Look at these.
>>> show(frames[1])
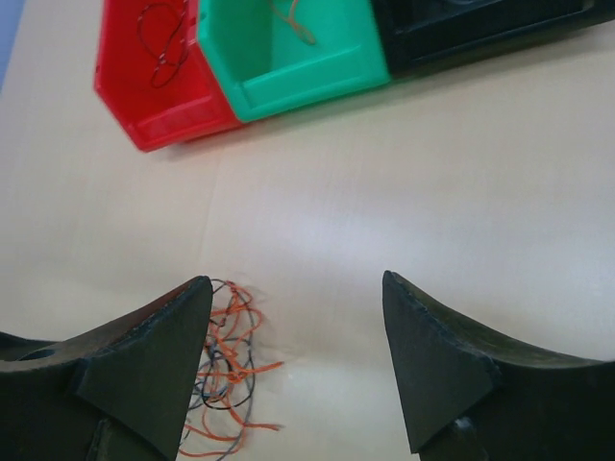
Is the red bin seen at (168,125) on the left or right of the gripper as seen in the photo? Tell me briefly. Left, no doubt.
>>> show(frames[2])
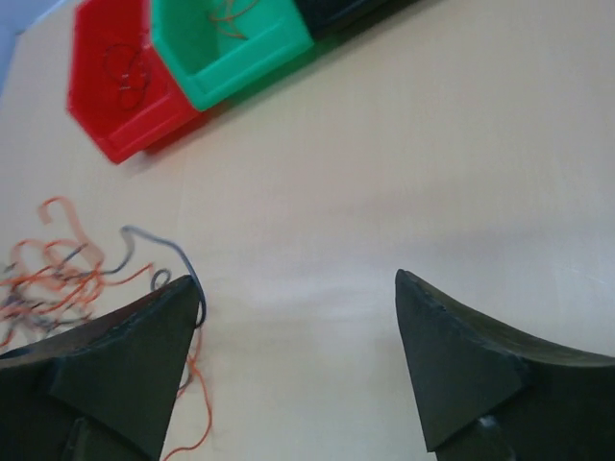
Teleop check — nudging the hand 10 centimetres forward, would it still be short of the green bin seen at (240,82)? yes
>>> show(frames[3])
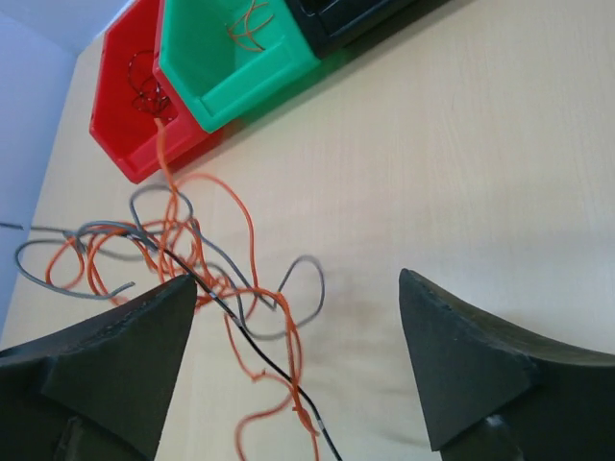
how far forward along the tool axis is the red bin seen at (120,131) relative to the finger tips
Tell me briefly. Approximately 26.1 centimetres.
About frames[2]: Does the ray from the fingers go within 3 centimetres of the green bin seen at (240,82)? no
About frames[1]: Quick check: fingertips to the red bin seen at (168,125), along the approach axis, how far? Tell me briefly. That'd be 20.0 centimetres.
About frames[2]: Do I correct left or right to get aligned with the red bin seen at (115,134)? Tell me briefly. Left!
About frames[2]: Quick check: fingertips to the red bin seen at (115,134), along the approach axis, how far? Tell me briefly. About 23.0 centimetres.
